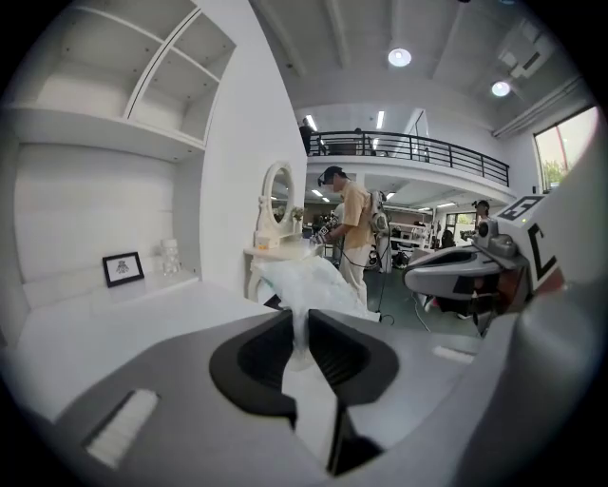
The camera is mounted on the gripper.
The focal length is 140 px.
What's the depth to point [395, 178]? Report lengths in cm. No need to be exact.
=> 333 centimetres
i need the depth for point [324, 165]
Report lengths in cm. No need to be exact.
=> 383 centimetres
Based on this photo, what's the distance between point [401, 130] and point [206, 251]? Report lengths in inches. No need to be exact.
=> 263 inches
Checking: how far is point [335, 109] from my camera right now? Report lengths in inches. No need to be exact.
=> 150 inches
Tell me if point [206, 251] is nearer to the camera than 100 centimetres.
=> yes
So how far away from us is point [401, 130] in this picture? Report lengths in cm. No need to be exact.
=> 383 centimetres
